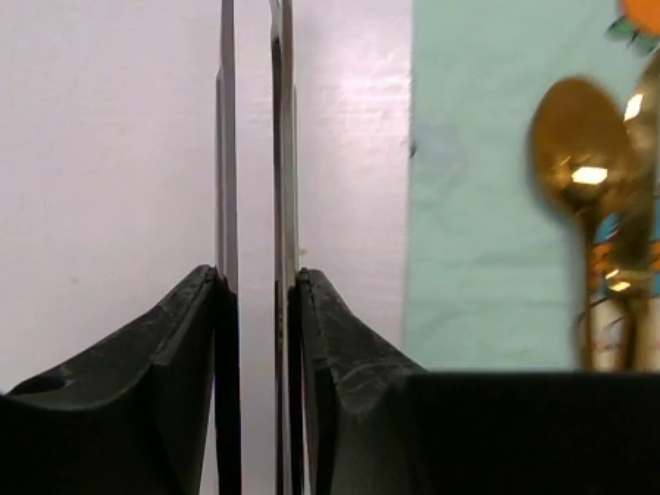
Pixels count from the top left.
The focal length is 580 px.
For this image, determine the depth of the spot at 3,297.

0.286 m

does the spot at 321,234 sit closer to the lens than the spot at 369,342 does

no

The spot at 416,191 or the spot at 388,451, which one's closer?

the spot at 388,451

